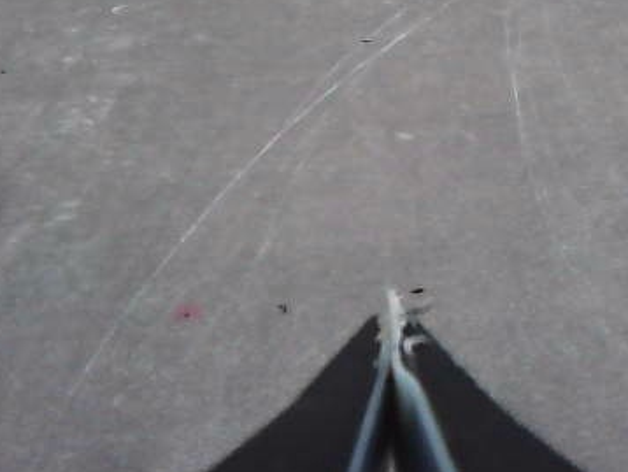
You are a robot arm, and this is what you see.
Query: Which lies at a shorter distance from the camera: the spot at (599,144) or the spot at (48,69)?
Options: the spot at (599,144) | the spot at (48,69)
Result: the spot at (599,144)
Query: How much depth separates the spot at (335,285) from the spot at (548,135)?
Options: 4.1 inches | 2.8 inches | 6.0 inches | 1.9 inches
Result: 2.8 inches
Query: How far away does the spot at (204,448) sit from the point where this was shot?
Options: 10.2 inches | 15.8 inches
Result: 10.2 inches
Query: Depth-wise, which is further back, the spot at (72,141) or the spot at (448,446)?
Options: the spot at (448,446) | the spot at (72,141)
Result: the spot at (72,141)
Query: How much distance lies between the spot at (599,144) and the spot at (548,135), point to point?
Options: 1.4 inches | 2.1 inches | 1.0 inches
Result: 1.0 inches
